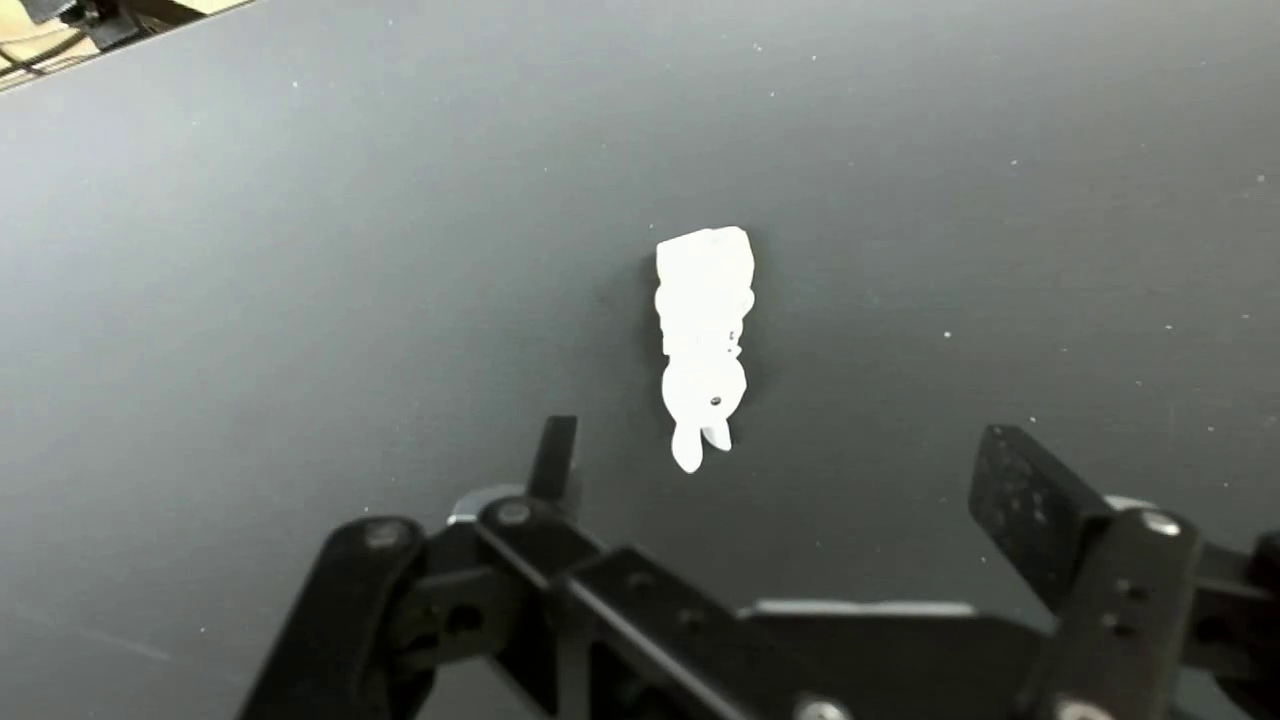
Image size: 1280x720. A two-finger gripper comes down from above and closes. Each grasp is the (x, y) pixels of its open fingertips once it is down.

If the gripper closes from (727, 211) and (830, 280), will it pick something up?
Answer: No

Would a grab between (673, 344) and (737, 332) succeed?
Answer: No

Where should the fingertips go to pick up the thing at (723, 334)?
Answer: [[637, 354], [762, 344]]

